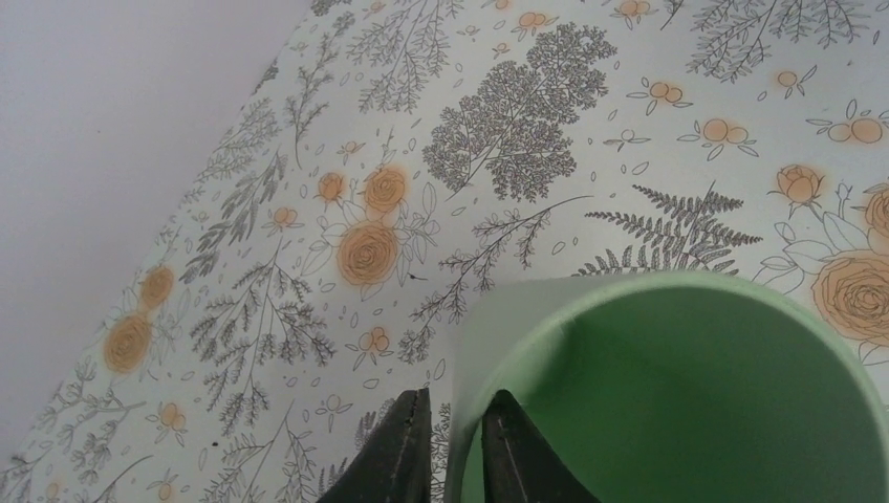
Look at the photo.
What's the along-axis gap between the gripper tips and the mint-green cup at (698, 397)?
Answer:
About 2.5 cm
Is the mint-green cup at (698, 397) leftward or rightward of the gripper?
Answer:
Right
